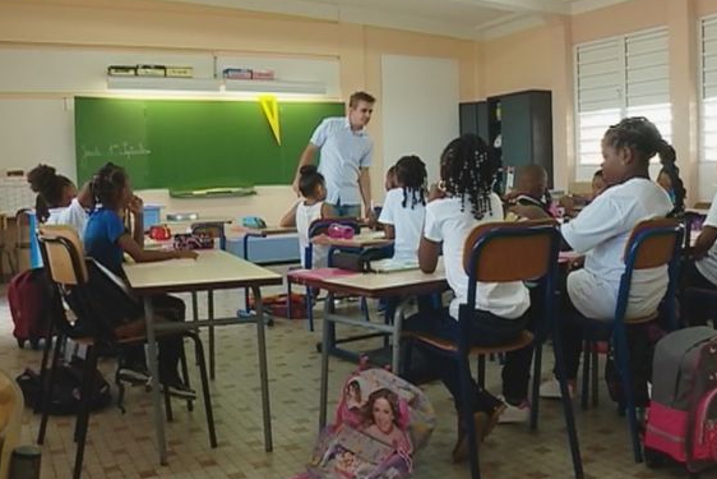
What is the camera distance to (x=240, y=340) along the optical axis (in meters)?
4.99

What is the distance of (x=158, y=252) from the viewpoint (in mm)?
3479

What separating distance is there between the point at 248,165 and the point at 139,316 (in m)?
6.75

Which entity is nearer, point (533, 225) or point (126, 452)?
point (533, 225)

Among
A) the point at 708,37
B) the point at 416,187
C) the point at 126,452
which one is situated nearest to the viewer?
the point at 126,452

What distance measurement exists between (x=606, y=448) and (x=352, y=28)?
8056 millimetres

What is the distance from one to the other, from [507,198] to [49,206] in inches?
109

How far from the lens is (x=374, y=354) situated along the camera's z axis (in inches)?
149

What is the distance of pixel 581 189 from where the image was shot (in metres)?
9.21

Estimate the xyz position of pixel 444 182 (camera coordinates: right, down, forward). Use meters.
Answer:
(0.31, -0.20, 2.78)

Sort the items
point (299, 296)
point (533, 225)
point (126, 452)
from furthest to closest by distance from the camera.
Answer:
point (299, 296)
point (126, 452)
point (533, 225)

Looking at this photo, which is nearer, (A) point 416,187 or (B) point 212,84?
(A) point 416,187

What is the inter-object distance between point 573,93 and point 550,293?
7562 millimetres

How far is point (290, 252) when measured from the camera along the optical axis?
9.47 m

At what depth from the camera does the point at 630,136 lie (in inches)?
121

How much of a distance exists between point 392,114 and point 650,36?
11.1ft

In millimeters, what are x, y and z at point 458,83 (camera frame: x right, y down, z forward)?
(1419, -2205, 11079)

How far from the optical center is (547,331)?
2.72 m

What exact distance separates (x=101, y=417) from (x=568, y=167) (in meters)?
7.51

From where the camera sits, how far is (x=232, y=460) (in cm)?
287

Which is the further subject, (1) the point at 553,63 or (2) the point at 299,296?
(1) the point at 553,63

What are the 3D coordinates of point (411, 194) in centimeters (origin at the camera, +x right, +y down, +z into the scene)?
(31, -26, 453)

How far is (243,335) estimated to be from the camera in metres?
5.15
